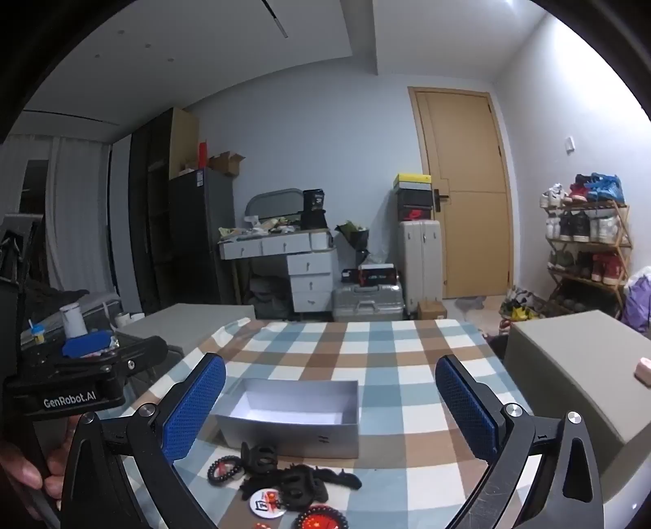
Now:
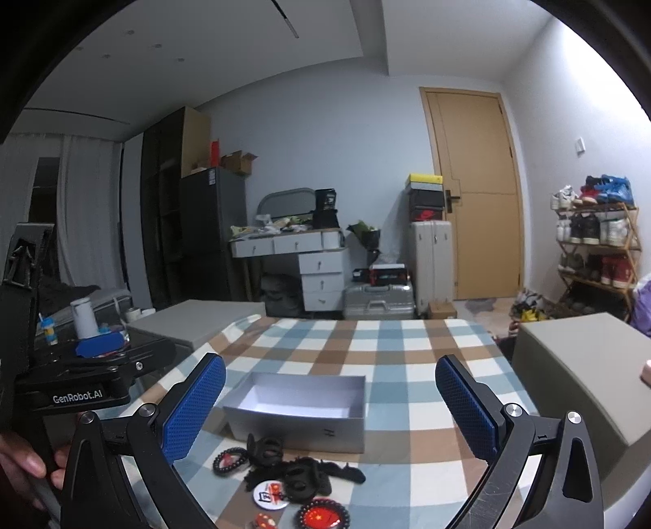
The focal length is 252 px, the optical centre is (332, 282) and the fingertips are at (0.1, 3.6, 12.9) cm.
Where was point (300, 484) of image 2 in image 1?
[296, 491]
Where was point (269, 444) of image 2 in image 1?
[264, 452]
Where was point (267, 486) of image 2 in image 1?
[263, 494]
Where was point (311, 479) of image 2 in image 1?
[307, 486]
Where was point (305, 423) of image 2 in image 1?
[298, 430]
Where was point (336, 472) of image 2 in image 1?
[332, 478]
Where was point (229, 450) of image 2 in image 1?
[223, 459]
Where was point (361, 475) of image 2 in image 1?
[357, 480]
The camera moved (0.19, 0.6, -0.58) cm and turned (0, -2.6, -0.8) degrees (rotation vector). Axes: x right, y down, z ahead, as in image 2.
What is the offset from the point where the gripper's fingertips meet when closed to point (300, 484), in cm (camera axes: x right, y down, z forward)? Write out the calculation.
Match in image 1: (296, 491)
Lens distortion: too large to triangulate
Depth: about 19.4 cm
Right of the camera: about -3.2 cm
Down from the camera: about 20.5 cm
From the fingertips = (right, down, depth) - fingertips = (-3.2, 20.5, 19.4) - (0.1, 3.6, 12.9) = (-3.3, 16.9, 6.5) cm
Is that point where the fingertips would close? no
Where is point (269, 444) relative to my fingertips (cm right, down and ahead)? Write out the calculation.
Match in image 1: (264, 452)
Lens distortion: too large to triangulate
Depth: about 26.1 cm
Right of the camera: about -7.8 cm
Down from the camera: about 20.3 cm
From the fingertips = (right, down, depth) - fingertips = (-7.8, 20.3, 26.1) - (0.1, 3.6, 12.9) = (-7.9, 16.7, 13.2) cm
Is that point where the fingertips would close? no
